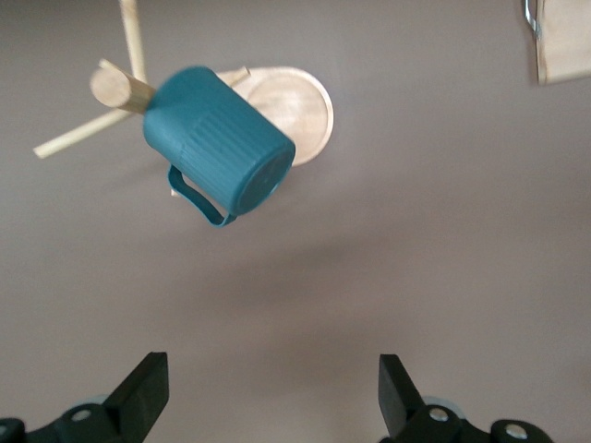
Question: What depth would a depth sensor at the camera report for point [319, 117]?
A) 25.6 centimetres B) 50.9 centimetres
Answer: B)

Question: Point [316, 40] from the cup seen at [217, 151], distance?
A) 15.7 centimetres B) 33.0 centimetres C) 7.4 centimetres
Answer: B)

Question: Between point [32, 167] and the cup seen at [217, 151], what's closest to the camera?
A) point [32, 167] B) the cup seen at [217, 151]
Answer: B)

Question: From the camera's point of view, which is nearer: point [434, 330] or point [316, 40]?
A) point [316, 40] B) point [434, 330]
Answer: A)

